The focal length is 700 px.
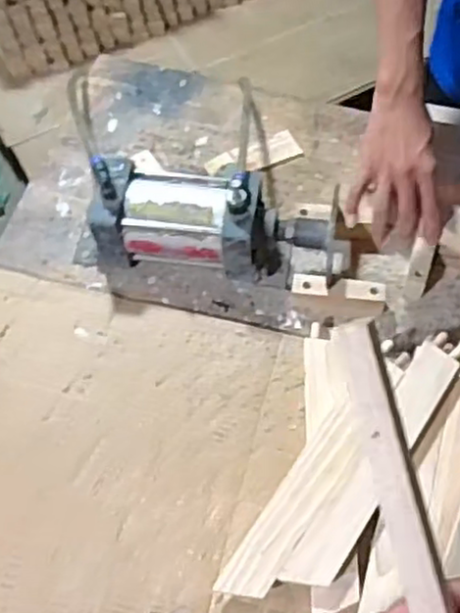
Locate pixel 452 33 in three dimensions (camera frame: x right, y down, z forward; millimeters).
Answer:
(294, -359, 926)

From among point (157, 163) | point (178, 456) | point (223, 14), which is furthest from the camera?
point (223, 14)

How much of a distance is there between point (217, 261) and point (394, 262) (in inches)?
8.65

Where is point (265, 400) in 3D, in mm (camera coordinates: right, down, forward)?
(39, 103, 769)

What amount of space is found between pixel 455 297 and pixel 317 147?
29.0 centimetres

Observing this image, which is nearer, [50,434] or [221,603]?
[221,603]

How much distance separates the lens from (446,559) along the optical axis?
655 mm

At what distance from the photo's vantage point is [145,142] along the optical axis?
974mm

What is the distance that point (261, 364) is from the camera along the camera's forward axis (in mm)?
788

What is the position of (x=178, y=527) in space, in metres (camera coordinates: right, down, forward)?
(-0.052, 0.226, 0.713)

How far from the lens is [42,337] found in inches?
32.23

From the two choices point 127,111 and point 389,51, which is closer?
point 389,51

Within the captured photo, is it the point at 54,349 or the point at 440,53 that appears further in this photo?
the point at 440,53

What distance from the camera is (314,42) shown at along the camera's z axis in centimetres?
215.0

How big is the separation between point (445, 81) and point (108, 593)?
77.6 centimetres

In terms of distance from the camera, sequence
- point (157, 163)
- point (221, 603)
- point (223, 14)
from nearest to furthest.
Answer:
point (221, 603)
point (157, 163)
point (223, 14)

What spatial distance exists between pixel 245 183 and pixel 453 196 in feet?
0.779

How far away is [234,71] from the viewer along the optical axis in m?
2.137

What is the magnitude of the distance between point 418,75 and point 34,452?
567mm

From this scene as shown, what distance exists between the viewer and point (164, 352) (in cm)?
80.5

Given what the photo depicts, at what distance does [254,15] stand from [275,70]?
168 mm

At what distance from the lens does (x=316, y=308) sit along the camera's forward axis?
820mm

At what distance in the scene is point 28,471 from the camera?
0.744 metres
